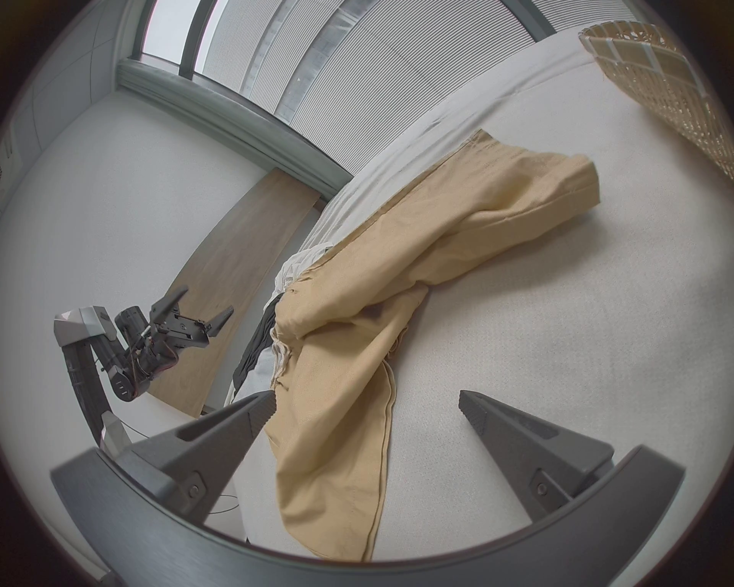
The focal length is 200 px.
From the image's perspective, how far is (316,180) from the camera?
1.204 meters

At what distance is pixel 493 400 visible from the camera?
0.071 metres

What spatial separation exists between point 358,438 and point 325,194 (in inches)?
57.36

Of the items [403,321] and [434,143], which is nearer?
[403,321]

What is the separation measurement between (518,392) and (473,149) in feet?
0.886

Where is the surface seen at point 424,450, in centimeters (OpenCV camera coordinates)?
(3.3, 9.1, 9.4)

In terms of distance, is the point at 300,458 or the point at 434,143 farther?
the point at 434,143

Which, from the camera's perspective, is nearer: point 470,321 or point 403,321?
point 470,321

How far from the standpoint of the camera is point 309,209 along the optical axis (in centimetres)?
124.3

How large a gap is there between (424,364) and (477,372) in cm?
3.9

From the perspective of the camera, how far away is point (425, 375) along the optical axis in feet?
0.402

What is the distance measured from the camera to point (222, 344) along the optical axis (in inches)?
30.27

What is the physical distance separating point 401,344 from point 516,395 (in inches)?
3.67

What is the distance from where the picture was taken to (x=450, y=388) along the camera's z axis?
0.105 meters

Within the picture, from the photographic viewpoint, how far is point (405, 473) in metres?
0.092

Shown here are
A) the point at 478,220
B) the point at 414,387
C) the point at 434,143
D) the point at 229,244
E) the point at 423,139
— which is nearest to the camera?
the point at 478,220

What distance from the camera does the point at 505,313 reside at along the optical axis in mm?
99

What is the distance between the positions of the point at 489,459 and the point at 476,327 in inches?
2.89

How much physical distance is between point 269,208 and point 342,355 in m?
1.226

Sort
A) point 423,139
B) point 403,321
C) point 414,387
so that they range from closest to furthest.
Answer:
point 414,387
point 403,321
point 423,139

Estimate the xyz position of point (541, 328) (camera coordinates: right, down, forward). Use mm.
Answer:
(88, 17, 79)

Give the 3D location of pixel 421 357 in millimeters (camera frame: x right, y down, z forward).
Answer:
(39, 45, 133)

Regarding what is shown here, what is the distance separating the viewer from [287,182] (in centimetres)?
119.1
